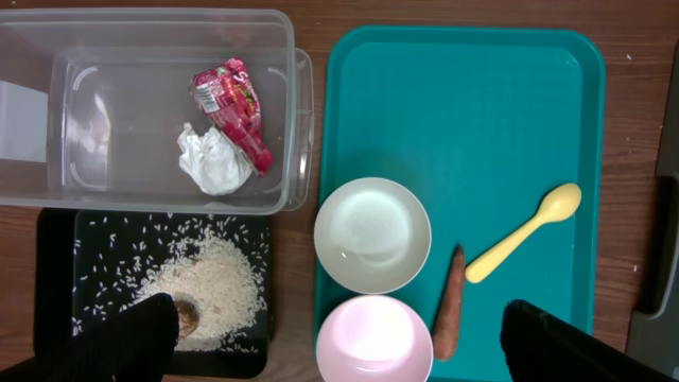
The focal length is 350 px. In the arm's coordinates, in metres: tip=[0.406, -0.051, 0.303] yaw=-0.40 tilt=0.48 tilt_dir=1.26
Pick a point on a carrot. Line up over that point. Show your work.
Carrot: pixel (447, 329)
Where the gripper would land: (351, 227)
Gap right in the image ≈ 0.106 m
Gap up in the image ≈ -0.108 m
Image right, in the arm's axes = (cos(yaw), sin(yaw)) = (cos(-0.40), sin(-0.40)) = (0.921, -0.389)
Image up, in the arm's axes = (-sin(yaw), cos(yaw)) = (0.389, 0.921)
Move = gap right × image right + gap up × image up = 0.106 × (0.921, -0.389) + (-0.108) × (0.389, 0.921) = (0.056, -0.141) m
Goal = tip + move = (0.406, -0.051) + (0.056, -0.141) = (0.462, -0.192) m
Distance to move = √(0.056² + (-0.141)²) = 0.152 m
Lined up already (within 0.02 m)? 0.152 ≥ 0.02, so no
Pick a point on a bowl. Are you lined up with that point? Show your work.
Bowl: pixel (373, 228)
Where the gripper would land: (351, 227)
Gap right in the image ≈ 0.026 m
Gap up in the image ≈ -0.001 m
Image right, in the arm's axes = (cos(yaw), sin(yaw)) = (cos(-0.40), sin(-0.40)) = (0.921, -0.389)
Image up, in the arm's axes = (-sin(yaw), cos(yaw)) = (0.389, 0.921)
Move = gap right × image right + gap up × image up = 0.026 × (0.921, -0.389) + (-0.001) × (0.389, 0.921) = (0.024, -0.011) m
Goal = tip + move = (0.406, -0.051) + (0.024, -0.011) = (0.430, -0.062) m
Distance to move = √(0.024² + (-0.011)²) = 0.026 m
Lined up (within 0.02 m)? 0.026 ≥ 0.02, so no
